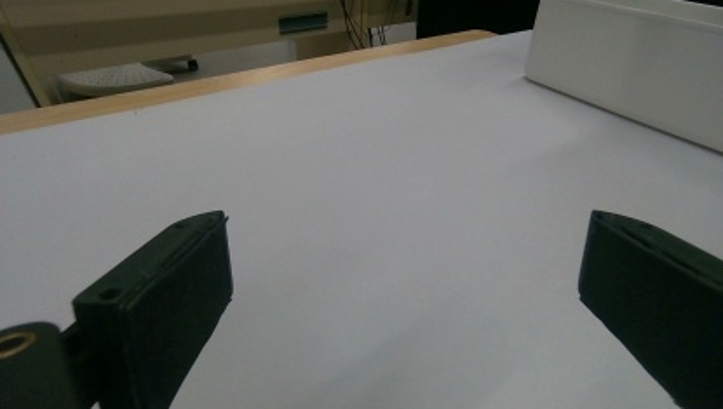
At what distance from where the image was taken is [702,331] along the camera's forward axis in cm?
6.4

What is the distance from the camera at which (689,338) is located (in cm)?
6.6

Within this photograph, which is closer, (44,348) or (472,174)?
(44,348)

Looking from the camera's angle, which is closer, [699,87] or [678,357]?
[678,357]

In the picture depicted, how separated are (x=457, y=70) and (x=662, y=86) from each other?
207 mm

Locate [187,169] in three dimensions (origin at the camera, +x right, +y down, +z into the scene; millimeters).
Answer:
(-126, -25, 274)

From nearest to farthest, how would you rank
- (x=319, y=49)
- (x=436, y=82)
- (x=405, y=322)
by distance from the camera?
(x=405, y=322)
(x=436, y=82)
(x=319, y=49)

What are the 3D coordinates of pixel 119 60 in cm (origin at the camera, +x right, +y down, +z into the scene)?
(-77.0, -46.0, 119.7)

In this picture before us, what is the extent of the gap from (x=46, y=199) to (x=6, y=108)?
1.117 meters

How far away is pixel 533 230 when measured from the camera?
23.9 centimetres

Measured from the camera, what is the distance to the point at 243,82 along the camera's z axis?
0.446 m

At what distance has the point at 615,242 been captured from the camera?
8.1 cm

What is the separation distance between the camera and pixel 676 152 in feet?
1.070

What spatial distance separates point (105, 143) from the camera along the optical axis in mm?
297

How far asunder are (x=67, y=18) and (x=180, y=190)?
3.849 ft

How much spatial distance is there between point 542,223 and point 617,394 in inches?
4.32

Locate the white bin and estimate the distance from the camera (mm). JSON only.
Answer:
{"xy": [631, 70], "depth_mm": 349}

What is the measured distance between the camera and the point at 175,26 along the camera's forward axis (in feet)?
4.057
